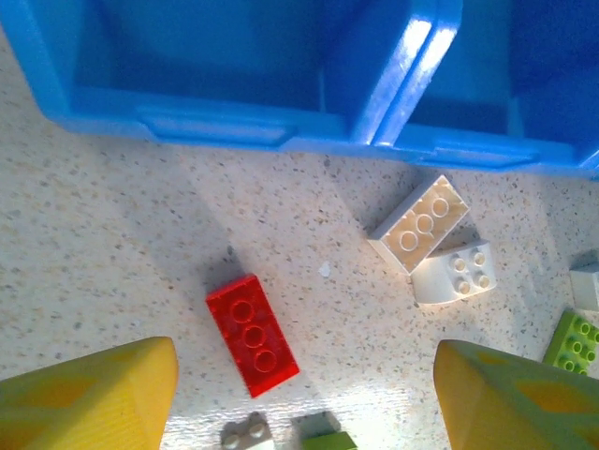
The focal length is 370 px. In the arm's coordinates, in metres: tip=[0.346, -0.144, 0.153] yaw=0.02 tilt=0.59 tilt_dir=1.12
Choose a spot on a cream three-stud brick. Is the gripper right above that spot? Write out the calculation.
Cream three-stud brick: pixel (421, 226)
Spot straight below the gripper: (245, 294)
Error right in the image ~ 0.114 m
Error up in the image ~ 0.039 m
Image right, in the arm's axes = (cos(yaw), sin(yaw)) = (cos(0.02), sin(0.02)) = (1.000, 0.020)
Image up, in the arm's axes = (-sin(yaw), cos(yaw)) = (-0.020, 1.000)
Move = error right * image right + error up * image up = 0.114 * (1.000, 0.020) + 0.039 * (-0.020, 1.000) = (0.113, 0.041) m
New position = tip + move = (0.346, -0.144) + (0.113, 0.041) = (0.459, -0.103) m
Length of the move = sqrt(0.113**2 + 0.041**2) = 0.120 m
Lined up (within 0.02 m)? 0.120 >= 0.02, so no
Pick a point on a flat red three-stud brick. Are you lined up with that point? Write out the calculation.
Flat red three-stud brick: pixel (254, 334)
Spot straight below the gripper: (245, 294)
Error right in the image ~ 0.006 m
Error up in the image ~ -0.023 m
Image right, in the arm's axes = (cos(yaw), sin(yaw)) = (cos(0.02), sin(0.02)) = (1.000, 0.020)
Image up, in the arm's axes = (-sin(yaw), cos(yaw)) = (-0.020, 1.000)
Move = error right * image right + error up * image up = 0.006 * (1.000, 0.020) + (-0.023) * (-0.020, 1.000) = (0.006, -0.023) m
New position = tip + move = (0.346, -0.144) + (0.006, -0.023) = (0.352, -0.167) m
Length of the move = sqrt(0.006**2 + (-0.023)**2) = 0.024 m
Lined up (within 0.02 m)? 0.024 >= 0.02, so no
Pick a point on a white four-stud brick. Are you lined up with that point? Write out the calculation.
White four-stud brick: pixel (454, 274)
Spot straight below the gripper: (245, 294)
Error right in the image ~ 0.140 m
Error up in the image ~ 0.007 m
Image right, in the arm's axes = (cos(yaw), sin(yaw)) = (cos(0.02), sin(0.02)) = (1.000, 0.020)
Image up, in the arm's axes = (-sin(yaw), cos(yaw)) = (-0.020, 1.000)
Move = error right * image right + error up * image up = 0.140 * (1.000, 0.020) + 0.007 * (-0.020, 1.000) = (0.140, 0.010) m
New position = tip + move = (0.346, -0.144) + (0.140, 0.010) = (0.486, -0.134) m
Length of the move = sqrt(0.140**2 + 0.010**2) = 0.140 m
Lined up (within 0.02 m)? 0.140 >= 0.02, so no
